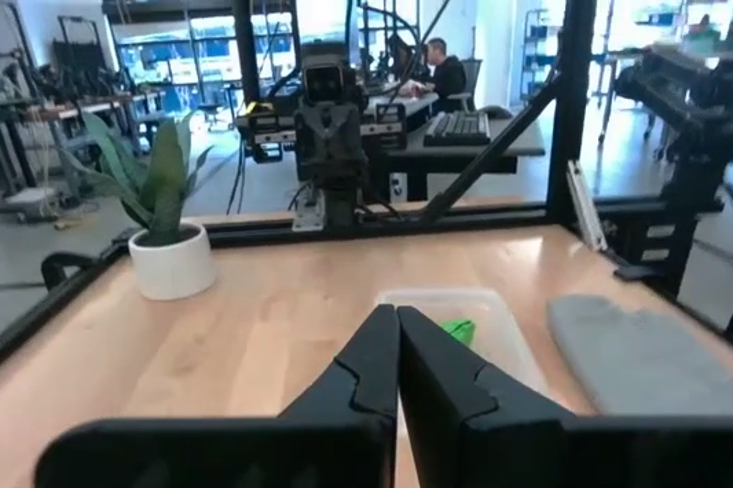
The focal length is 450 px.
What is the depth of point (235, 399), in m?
0.387
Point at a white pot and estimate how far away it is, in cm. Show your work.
Pixel: (173, 267)
Opposite edges: (136, 270), (209, 252)
Size in pixels = √((209 - 136)² + (270 - 252)²) = 75 px
Actual size ≈ 9.0 cm
Distance from the camera = focal length × actual size / size in pixels = 450 × 9.0 / 75 = 54.0 cm
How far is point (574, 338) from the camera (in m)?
0.409
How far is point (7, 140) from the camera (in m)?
3.471
